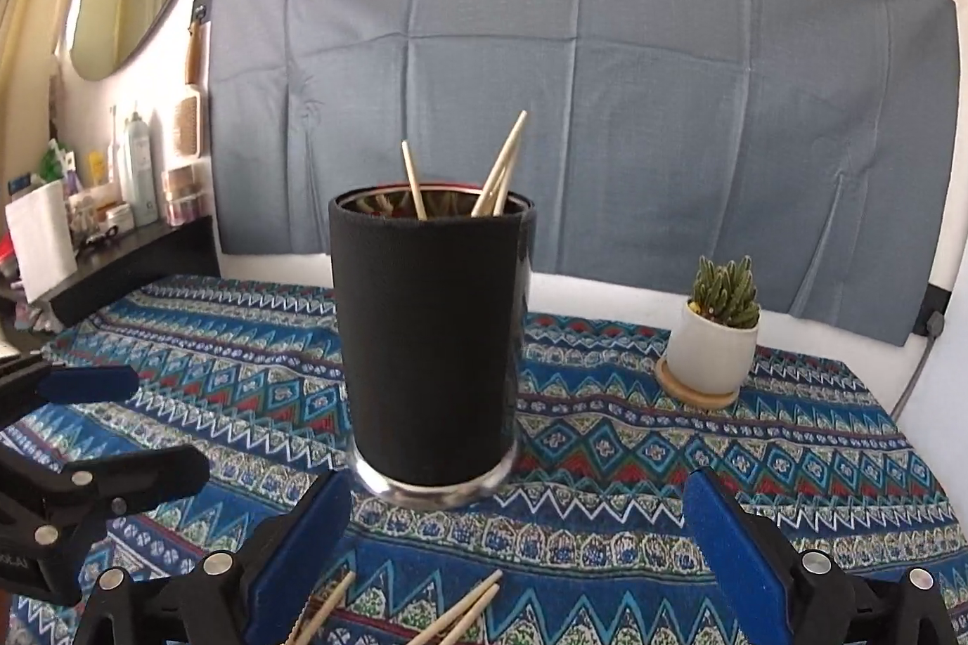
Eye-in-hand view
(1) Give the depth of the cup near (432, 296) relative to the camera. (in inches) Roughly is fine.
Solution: 7in
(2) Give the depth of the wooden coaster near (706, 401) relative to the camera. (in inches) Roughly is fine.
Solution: 13in
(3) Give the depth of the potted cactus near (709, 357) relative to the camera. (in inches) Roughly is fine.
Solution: 13in
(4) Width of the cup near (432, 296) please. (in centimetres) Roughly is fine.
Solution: 9cm
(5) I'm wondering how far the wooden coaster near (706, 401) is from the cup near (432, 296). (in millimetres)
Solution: 261mm
